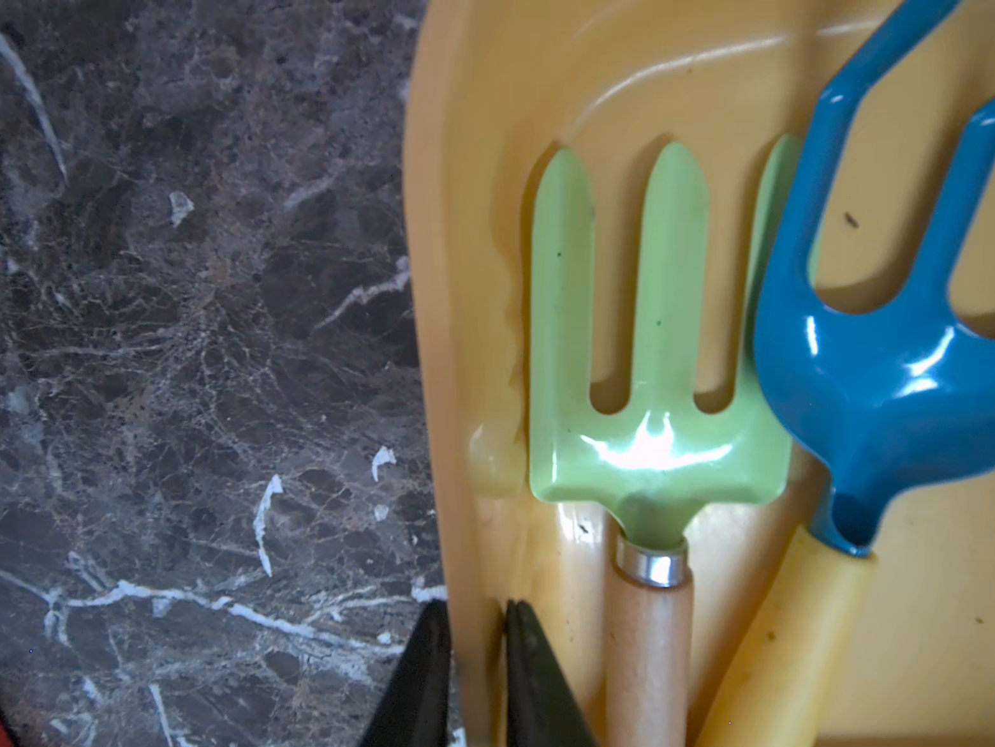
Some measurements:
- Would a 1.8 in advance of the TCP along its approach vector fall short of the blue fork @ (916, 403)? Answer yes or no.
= No
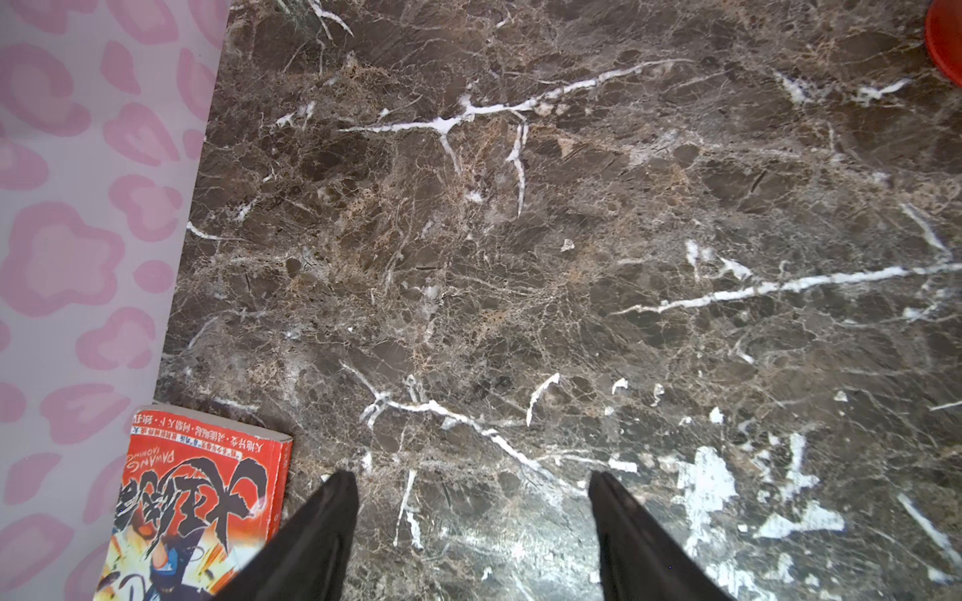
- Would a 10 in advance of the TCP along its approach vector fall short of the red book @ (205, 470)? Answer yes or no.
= No
